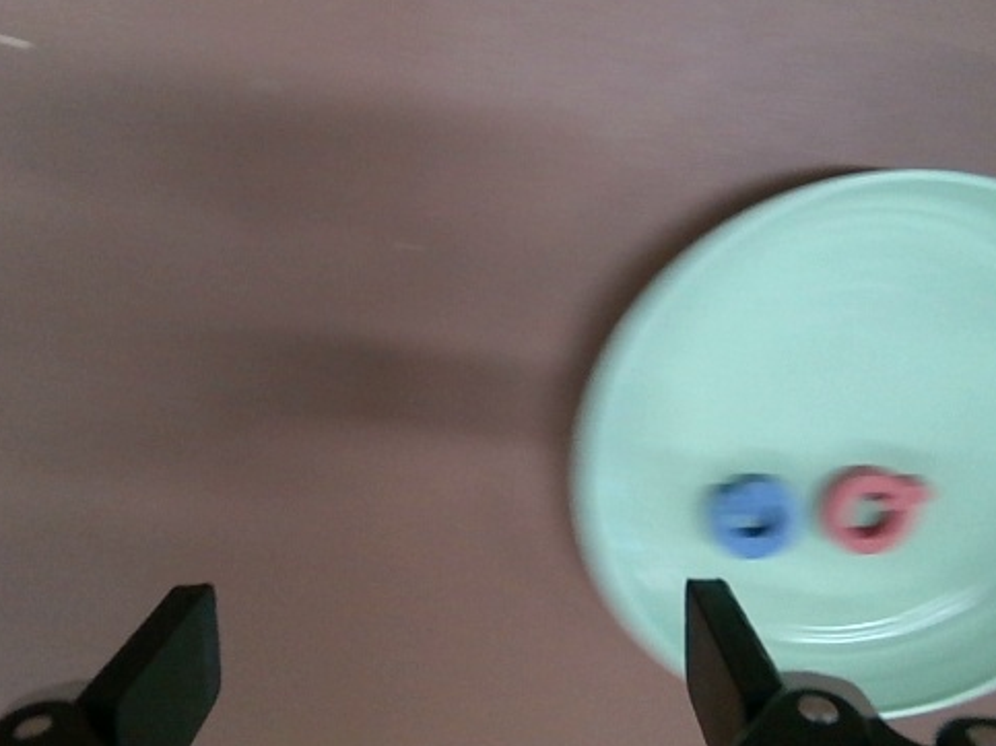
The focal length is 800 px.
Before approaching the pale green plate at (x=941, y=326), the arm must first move 16 centimeters right and 4 centimeters up.
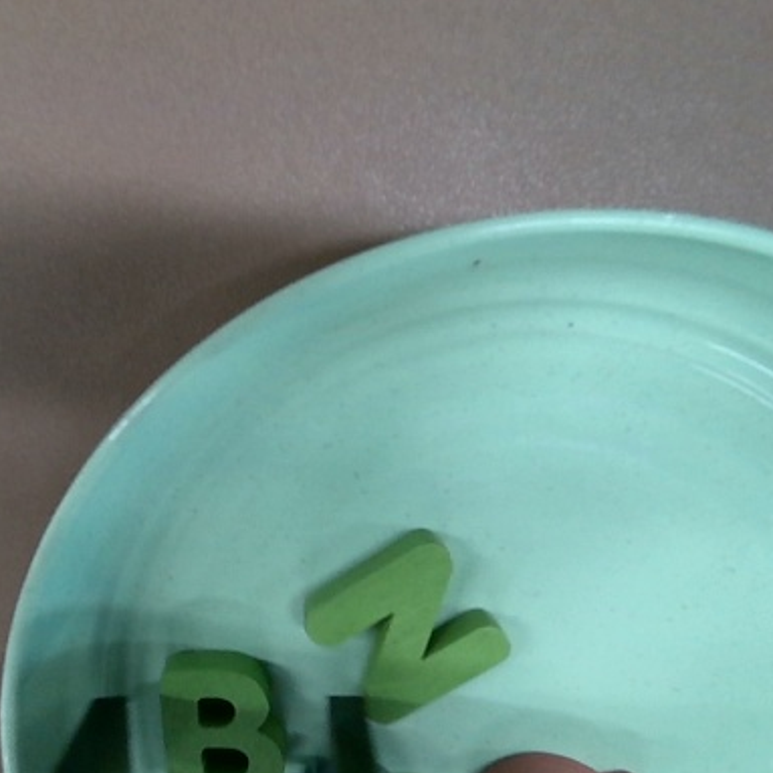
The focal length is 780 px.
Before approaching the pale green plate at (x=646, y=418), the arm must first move 8 centimeters right and 7 centimeters up.
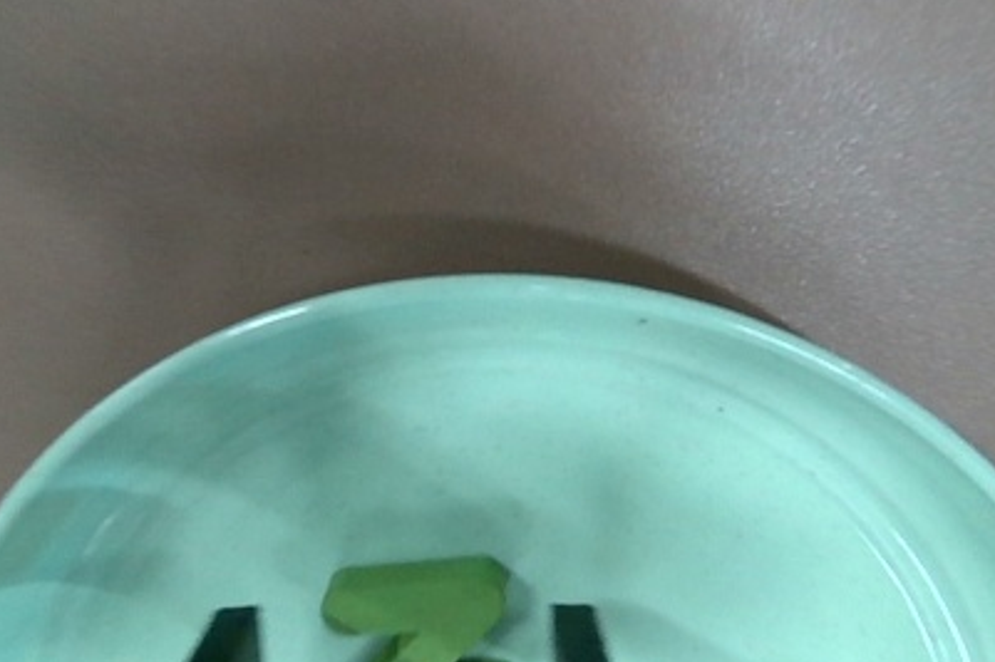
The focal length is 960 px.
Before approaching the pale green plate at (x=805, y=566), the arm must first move 6 centimeters right and 2 centimeters up.
